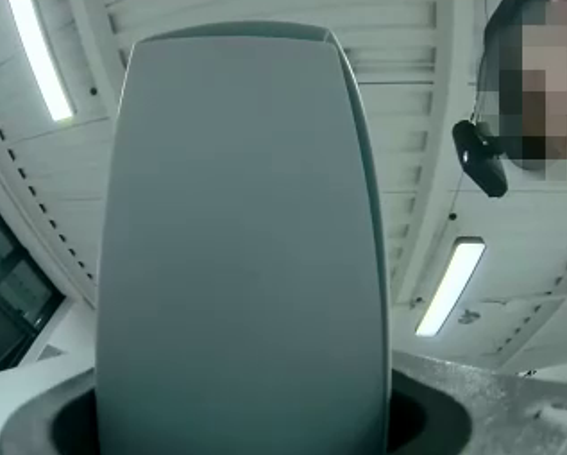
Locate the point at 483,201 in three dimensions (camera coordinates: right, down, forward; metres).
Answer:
(1.539, -0.173, 1.876)

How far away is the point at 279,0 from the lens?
46.80 inches

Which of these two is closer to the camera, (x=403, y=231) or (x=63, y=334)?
(x=403, y=231)

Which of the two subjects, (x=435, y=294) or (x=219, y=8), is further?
(x=435, y=294)

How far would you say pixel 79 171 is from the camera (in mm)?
2079

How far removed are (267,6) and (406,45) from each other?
80.1 centimetres

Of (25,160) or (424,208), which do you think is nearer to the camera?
(424,208)

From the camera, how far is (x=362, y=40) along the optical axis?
128.8cm

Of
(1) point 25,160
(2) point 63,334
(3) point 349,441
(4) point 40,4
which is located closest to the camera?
(3) point 349,441

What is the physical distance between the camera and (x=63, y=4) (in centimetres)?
113.0

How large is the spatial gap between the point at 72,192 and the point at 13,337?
2.239m

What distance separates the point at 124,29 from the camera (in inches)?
50.57

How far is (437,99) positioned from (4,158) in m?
4.005

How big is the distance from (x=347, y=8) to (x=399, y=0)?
284 millimetres

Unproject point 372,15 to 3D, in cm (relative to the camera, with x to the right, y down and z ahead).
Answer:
(51.4, -111.5, 119.5)

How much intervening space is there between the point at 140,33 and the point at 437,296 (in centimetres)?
285.5

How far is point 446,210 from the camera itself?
1.958 meters

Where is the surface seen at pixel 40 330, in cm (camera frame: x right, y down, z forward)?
(-325.2, 150.3, 274.2)

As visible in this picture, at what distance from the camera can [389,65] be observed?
1.361 metres

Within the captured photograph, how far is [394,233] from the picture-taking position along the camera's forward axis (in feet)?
7.083

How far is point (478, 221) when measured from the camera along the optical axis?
199.8 centimetres

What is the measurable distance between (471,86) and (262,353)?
1.876 meters

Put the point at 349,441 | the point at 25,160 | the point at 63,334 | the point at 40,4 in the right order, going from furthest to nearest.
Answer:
the point at 63,334
the point at 25,160
the point at 40,4
the point at 349,441
